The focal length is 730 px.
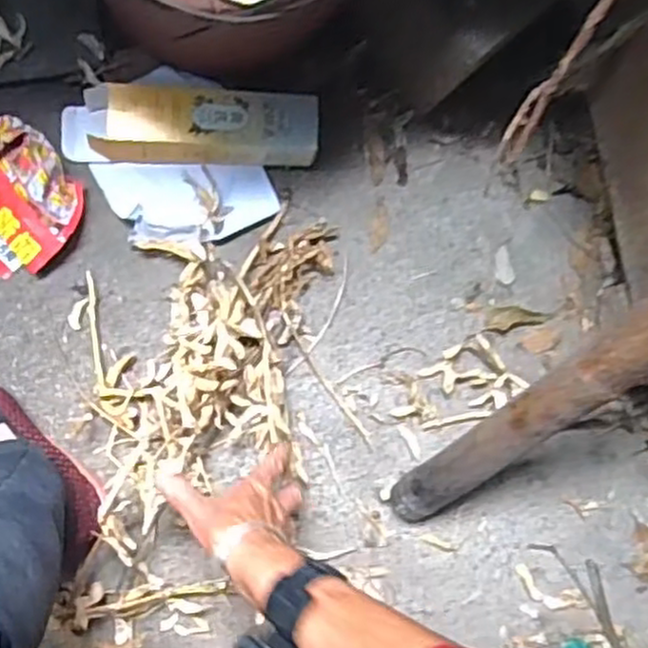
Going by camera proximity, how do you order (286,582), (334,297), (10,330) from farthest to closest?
(334,297), (10,330), (286,582)

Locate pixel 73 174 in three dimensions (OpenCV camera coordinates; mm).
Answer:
(-238, -142, 689)

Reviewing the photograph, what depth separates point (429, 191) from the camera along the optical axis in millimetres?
766

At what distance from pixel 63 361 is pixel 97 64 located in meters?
0.28

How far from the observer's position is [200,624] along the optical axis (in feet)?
2.22

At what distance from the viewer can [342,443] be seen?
724 mm

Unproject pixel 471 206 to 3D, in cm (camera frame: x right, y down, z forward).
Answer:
(13.9, -11.2, 77.0)

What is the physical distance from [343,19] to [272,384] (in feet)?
1.10

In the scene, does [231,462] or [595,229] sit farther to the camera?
[595,229]

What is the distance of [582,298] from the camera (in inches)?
31.08

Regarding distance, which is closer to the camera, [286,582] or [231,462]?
[286,582]

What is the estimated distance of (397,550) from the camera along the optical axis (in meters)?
0.73

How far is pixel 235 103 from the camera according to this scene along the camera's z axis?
2.262ft

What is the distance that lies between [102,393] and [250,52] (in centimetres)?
34.9

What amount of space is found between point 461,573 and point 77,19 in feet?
2.11

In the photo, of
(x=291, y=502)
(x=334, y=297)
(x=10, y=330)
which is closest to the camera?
(x=291, y=502)

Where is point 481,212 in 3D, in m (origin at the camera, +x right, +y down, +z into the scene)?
(0.148, -0.105, 0.771)

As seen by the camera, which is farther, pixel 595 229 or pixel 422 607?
pixel 595 229

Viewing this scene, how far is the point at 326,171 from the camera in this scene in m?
0.75

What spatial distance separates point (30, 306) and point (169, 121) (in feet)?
0.71

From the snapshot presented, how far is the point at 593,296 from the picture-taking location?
789 mm

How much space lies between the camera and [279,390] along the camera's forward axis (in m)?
0.68
